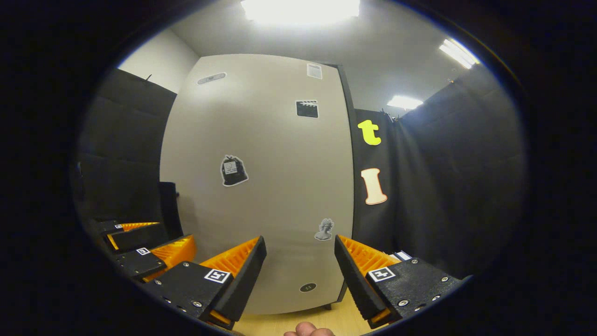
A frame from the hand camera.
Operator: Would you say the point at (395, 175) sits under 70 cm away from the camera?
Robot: no
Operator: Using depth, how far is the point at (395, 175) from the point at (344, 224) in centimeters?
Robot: 97.2 cm
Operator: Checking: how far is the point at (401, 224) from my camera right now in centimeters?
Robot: 77.3 cm
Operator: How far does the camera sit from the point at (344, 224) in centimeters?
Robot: 23.9 cm
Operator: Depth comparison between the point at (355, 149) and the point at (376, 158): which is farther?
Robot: the point at (376, 158)
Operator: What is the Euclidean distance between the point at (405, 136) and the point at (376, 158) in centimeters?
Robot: 37.8 cm
